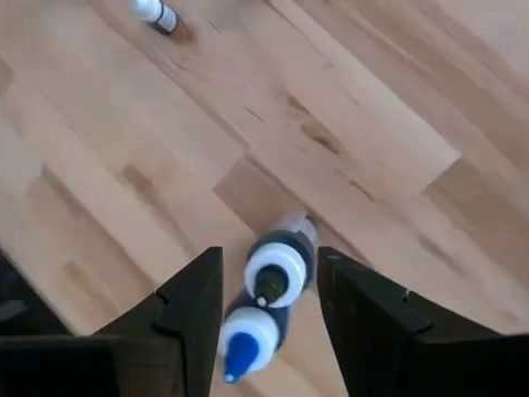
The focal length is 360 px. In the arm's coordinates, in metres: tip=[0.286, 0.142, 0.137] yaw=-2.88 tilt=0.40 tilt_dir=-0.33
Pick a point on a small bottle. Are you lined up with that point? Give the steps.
Small bottle: at (279, 270)
Going straight down, the gripper lands at: (320, 199)
Offset right in the image ≈ -0.007 m
Offset up in the image ≈ -0.020 m
Image right, in the arm's axes = (cos(yaw), sin(yaw)) = (cos(-2.88), sin(-2.88)) = (-0.966, -0.259)
Image up, in the arm's axes = (-sin(yaw), cos(yaw)) = (0.259, -0.966)
Move = offset right × image right + offset up × image up = -0.007 × (-0.966, -0.259) + (-0.020) × (0.259, -0.966) = (0.002, 0.021) m
Target = tip + move = (0.286, 0.142) + (0.002, 0.021) = (0.288, 0.163) m
Length of the move = √(0.002² + 0.021²) = 0.021 m
Lined up (within 0.02 m)? 0.021 ≥ 0.02, so no
